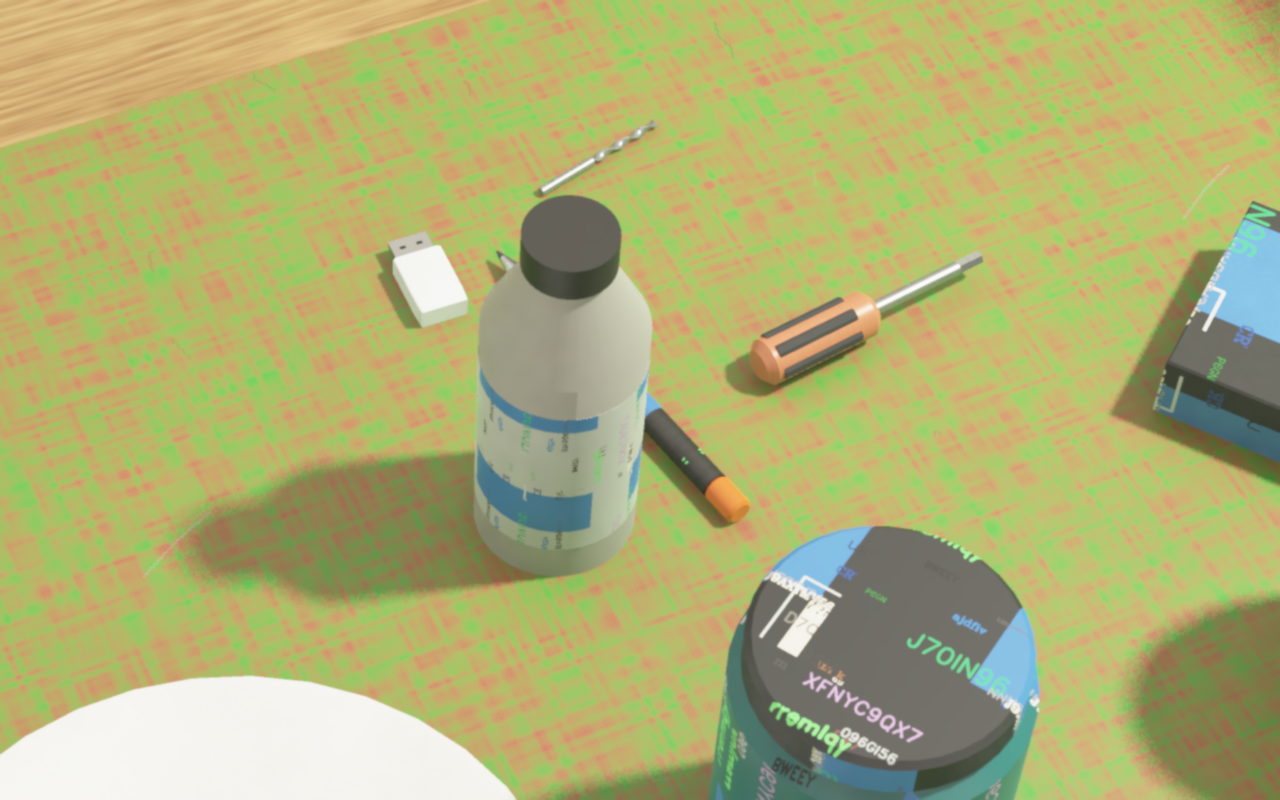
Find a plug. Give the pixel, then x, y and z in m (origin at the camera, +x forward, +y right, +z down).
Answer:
[427,280], at (1.159, -0.073, -0.041)

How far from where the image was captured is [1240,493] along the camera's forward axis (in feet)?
3.716

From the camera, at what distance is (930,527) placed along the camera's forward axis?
111.7 centimetres

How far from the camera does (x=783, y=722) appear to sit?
0.925m

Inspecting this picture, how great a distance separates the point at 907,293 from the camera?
1164 mm

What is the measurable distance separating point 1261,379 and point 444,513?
0.904 feet

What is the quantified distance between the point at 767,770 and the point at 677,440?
0.670 ft

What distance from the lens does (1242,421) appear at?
44.67 inches

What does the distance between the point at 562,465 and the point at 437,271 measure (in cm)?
13.8

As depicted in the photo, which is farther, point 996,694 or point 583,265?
point 583,265

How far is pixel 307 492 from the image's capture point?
111.2cm

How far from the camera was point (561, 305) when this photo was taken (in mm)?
1007

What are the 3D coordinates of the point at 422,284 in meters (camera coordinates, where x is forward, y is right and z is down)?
(1.158, -0.074, -0.040)

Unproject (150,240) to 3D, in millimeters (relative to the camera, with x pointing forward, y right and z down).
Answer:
(1174, -170, -55)

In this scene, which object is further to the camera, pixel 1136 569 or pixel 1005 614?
pixel 1136 569

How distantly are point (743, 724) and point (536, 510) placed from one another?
15.0 cm

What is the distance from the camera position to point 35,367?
113.7 centimetres

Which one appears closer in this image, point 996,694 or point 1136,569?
point 996,694
